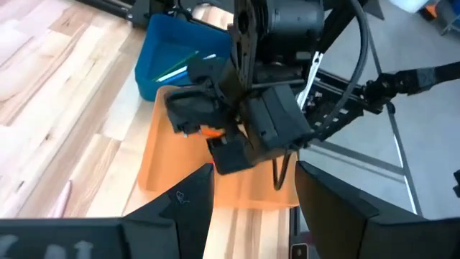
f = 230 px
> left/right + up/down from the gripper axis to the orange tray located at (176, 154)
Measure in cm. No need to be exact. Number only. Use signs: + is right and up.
-11, -12
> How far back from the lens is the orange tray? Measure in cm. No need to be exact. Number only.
41
